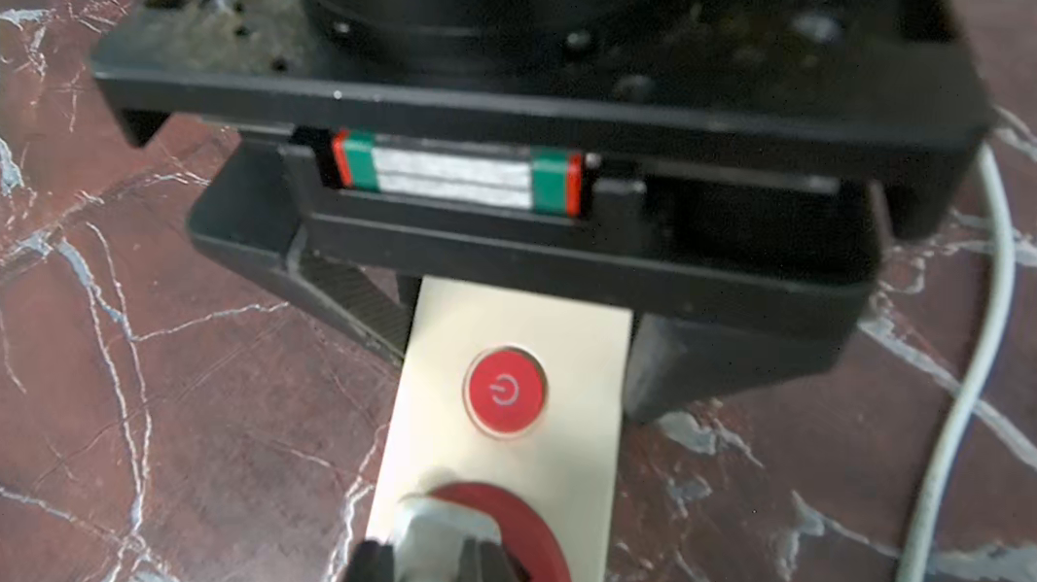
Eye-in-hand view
Question: Which is closer: the round red button, the little white plug?
Answer: little white plug

